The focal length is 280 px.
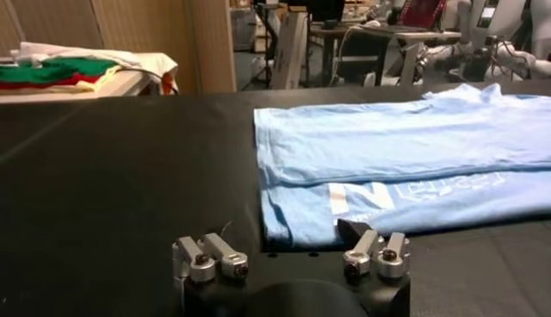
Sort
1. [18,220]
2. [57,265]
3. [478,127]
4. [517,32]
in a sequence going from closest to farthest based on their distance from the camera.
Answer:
[57,265], [18,220], [478,127], [517,32]

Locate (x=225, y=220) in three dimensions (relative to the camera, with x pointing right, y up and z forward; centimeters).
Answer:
(-4.4, -5.3, 25.0)

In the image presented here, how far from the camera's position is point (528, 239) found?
0.742ft

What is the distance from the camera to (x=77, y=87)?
581mm

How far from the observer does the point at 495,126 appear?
410 mm

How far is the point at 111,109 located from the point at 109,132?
106mm

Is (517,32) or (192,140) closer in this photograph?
(192,140)

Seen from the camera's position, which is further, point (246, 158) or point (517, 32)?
point (517, 32)

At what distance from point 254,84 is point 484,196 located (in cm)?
352.2

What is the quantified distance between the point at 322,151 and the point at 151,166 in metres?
0.204

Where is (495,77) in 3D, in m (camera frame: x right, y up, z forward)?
(1.329, 0.492, 1.693)

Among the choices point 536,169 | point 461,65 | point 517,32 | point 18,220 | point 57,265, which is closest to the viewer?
point 57,265

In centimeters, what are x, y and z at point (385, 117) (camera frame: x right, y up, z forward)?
(17.3, 6.6, 44.6)

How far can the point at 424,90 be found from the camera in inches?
22.91

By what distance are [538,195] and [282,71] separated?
100.68 inches

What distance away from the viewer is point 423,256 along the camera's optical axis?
0.699 feet

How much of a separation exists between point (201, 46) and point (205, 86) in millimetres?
245

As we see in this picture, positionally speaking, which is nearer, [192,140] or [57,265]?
[57,265]

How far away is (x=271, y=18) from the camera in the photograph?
3402 mm

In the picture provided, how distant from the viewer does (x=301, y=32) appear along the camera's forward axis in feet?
7.543

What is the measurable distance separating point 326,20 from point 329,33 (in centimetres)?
98.1

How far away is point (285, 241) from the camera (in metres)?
0.222

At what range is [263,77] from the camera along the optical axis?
12.464ft
